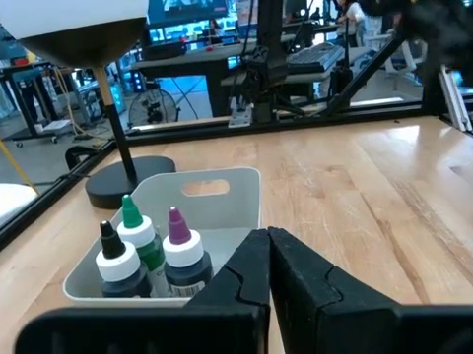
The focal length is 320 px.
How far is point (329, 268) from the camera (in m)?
0.07
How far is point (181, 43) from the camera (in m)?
1.24
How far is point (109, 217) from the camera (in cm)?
47.0
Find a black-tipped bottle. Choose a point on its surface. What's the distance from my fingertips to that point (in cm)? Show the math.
Where the fingertips would meet: pixel (264, 236), depth ~ 11.0 cm
Black-tipped bottle: pixel (121, 266), depth ~ 21.5 cm
Forward = object depth - fingertip depth = 21.5 - 11.0 = 10.5 cm
Right of the fingertips ~ -8.7 cm
Down from the fingertips ~ 3.9 cm
Straight-line distance = sqrt(forward**2 + right**2 + down**2) = sqrt(10.5**2 + (-8.7)**2 + 3.9**2) = 14.2 cm
